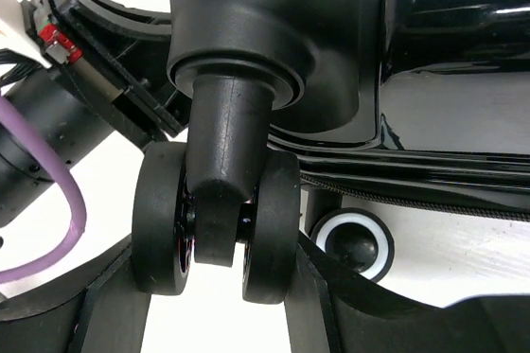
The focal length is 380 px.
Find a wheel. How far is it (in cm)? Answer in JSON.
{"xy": [160, 242], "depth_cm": 11.1}
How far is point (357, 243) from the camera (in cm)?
25.1
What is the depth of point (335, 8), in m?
0.096
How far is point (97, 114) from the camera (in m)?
0.189
